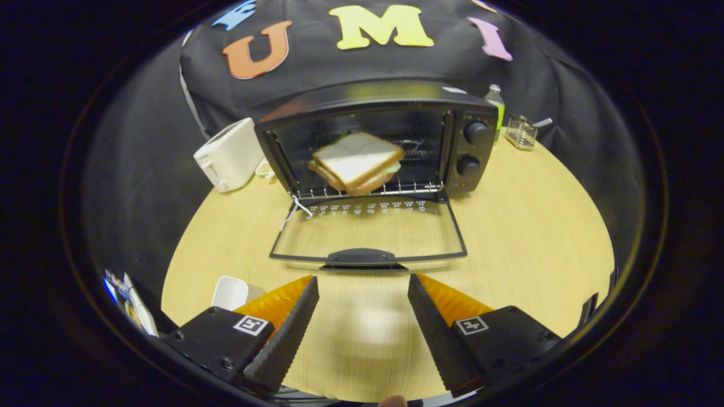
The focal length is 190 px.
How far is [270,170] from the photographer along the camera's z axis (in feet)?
1.394

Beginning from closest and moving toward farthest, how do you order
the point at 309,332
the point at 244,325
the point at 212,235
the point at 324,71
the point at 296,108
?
the point at 244,325 < the point at 309,332 < the point at 296,108 < the point at 212,235 < the point at 324,71

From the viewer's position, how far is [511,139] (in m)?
0.396

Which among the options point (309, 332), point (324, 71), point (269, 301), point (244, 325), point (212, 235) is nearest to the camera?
point (244, 325)

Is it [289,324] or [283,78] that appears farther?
[283,78]

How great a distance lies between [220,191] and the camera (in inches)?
15.91

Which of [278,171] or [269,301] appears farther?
[278,171]

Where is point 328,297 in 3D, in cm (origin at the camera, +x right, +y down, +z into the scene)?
(-4.1, 13.1, 19.9)

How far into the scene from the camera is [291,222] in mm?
309

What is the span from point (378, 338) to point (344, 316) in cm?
4.9

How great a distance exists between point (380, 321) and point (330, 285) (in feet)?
0.267

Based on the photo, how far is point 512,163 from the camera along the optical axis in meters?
0.356

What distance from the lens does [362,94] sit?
0.212 m

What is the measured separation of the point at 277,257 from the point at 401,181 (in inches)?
8.78

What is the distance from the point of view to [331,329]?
0.163 metres

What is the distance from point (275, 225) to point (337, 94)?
272 mm

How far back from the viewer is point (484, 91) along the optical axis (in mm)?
446

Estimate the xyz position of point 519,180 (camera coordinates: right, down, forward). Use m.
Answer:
(0.356, -0.061, 0.308)

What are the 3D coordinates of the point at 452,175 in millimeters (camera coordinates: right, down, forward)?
(133, -48, 253)

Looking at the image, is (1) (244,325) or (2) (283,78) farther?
(2) (283,78)

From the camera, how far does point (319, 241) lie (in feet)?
0.889

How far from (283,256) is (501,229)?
327mm

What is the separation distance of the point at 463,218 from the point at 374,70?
0.557 meters
